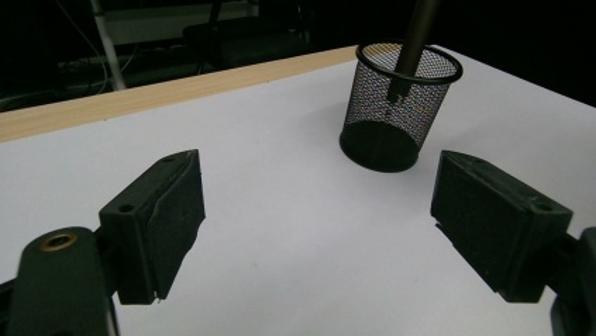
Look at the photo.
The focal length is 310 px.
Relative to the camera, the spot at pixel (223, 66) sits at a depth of 40 inches.
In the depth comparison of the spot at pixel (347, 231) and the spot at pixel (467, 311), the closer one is the spot at pixel (467, 311).
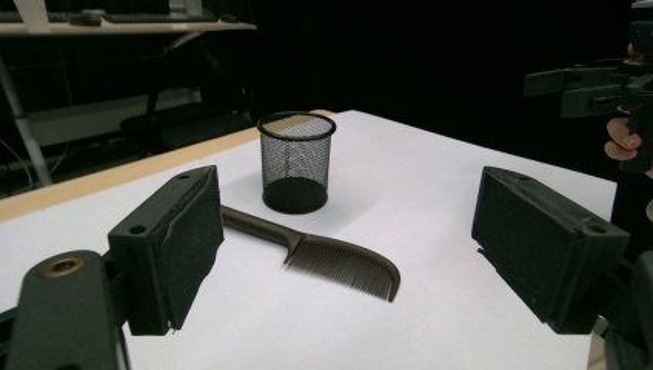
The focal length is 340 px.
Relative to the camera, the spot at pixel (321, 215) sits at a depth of 16 inches.
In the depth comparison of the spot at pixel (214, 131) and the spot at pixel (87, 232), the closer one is the spot at pixel (87, 232).
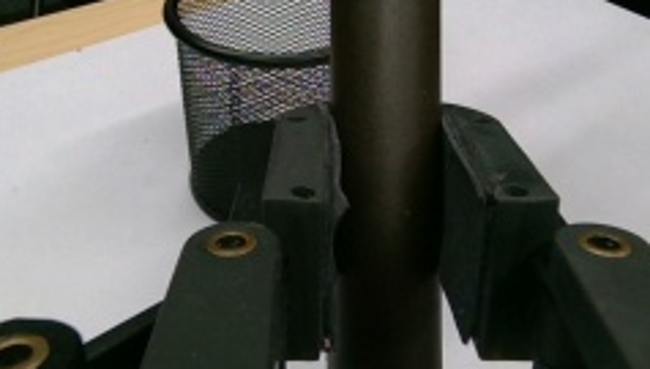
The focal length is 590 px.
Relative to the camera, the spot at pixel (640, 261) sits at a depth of 3 inches.
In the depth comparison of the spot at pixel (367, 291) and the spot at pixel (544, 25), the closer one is the spot at pixel (367, 291).
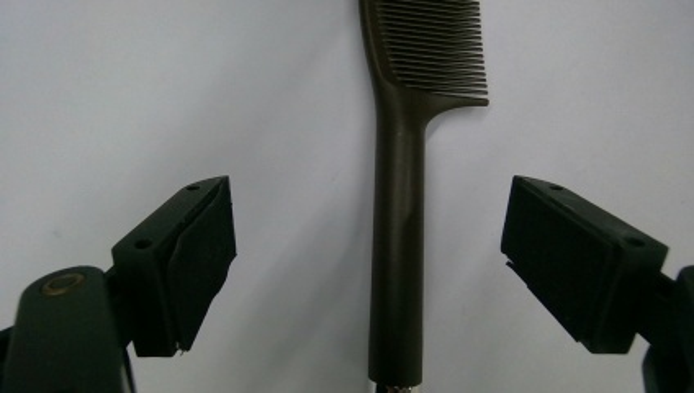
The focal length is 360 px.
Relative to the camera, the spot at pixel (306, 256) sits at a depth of 6 inches.
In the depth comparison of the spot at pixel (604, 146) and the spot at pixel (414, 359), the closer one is the spot at pixel (414, 359).
